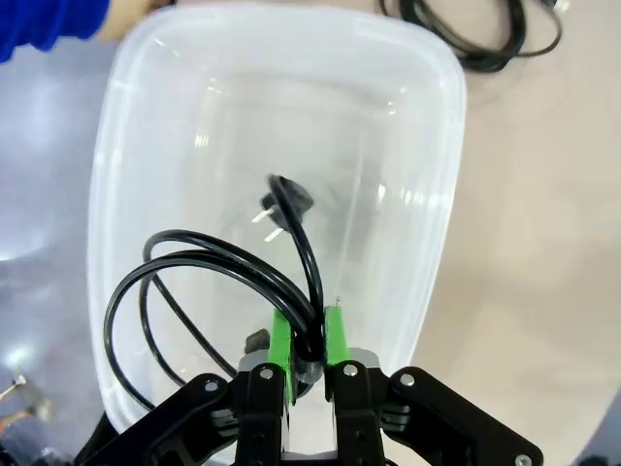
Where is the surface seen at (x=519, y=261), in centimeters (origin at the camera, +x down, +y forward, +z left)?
(2.0, 28.8, -19.5)

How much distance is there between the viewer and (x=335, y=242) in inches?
11.60

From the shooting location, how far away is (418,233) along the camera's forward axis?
0.20 m

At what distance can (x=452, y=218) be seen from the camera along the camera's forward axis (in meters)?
0.29

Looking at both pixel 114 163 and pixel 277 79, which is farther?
pixel 277 79

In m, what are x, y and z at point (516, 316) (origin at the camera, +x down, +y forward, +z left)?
(0.076, 0.299, -0.203)

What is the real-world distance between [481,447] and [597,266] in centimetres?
33.3

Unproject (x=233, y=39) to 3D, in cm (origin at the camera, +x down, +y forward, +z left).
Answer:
(-12.8, 19.7, 4.9)

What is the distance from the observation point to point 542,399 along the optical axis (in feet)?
1.04

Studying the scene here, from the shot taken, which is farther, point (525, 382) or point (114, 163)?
point (525, 382)

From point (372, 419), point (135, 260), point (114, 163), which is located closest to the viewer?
point (372, 419)

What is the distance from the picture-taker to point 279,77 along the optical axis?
0.26m

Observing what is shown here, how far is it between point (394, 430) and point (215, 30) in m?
0.22

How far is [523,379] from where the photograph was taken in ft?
1.03

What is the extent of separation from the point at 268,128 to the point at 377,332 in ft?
0.67

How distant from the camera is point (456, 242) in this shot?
0.953 feet

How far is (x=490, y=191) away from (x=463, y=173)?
0.101 feet

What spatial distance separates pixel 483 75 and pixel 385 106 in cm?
9.7

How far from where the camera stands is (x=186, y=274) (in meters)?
0.31

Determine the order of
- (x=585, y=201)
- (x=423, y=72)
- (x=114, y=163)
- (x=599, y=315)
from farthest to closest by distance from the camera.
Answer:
(x=599, y=315)
(x=585, y=201)
(x=114, y=163)
(x=423, y=72)

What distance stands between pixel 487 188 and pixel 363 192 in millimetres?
111

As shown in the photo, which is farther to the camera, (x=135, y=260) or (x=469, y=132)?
(x=469, y=132)

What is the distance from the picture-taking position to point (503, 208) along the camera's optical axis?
11.01 inches
